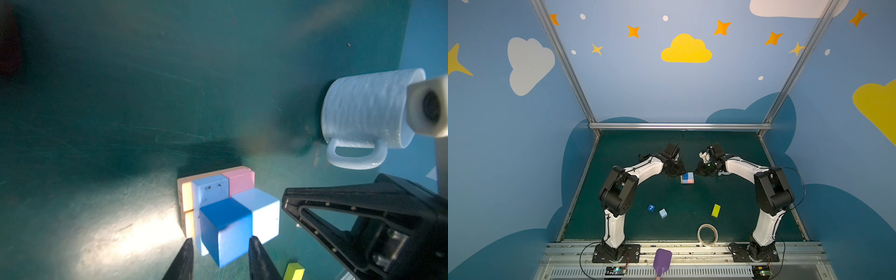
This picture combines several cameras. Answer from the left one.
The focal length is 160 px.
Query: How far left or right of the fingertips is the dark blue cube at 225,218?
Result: 4mm to the right
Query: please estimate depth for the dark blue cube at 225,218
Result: About 112mm
